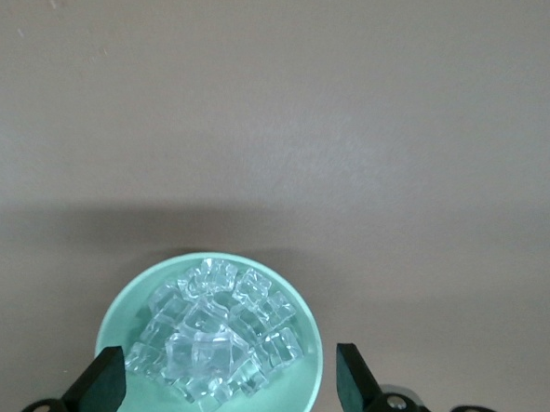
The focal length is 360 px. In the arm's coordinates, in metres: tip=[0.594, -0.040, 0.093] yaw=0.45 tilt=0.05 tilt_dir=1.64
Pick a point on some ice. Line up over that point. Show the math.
Ice: at (250, 291)
Spot straight below the gripper: (234, 307)
Error right in the picture ≈ 0.010 m
Error up in the picture ≈ 0.012 m
Picture right, in the arm's axes = (cos(yaw), sin(yaw)) = (cos(0.45), sin(0.45)) = (0.900, 0.435)
Picture up, in the arm's axes = (-sin(yaw), cos(yaw)) = (-0.435, 0.900)
Move = error right × picture right + error up × picture up = 0.010 × (0.900, 0.435) + 0.012 × (-0.435, 0.900) = (0.004, 0.015) m
Goal = tip + move = (0.594, -0.040) + (0.004, 0.015) = (0.598, -0.025) m
Length of the move = √(0.004² + 0.015²) = 0.016 m
Lined up already (within 0.02 m)? 0.016 < 0.02, so yes
